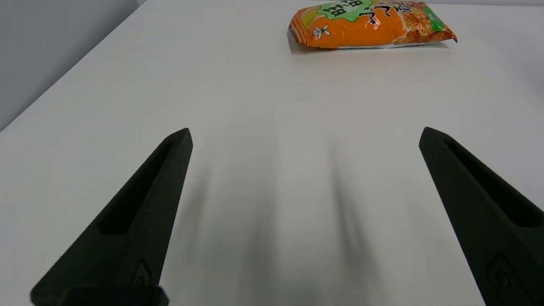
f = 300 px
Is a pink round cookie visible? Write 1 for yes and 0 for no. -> 0
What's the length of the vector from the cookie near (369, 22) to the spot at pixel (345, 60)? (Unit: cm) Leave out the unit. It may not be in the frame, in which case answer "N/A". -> 5.8
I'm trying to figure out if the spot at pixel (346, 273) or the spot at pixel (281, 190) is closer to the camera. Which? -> spot at pixel (346, 273)
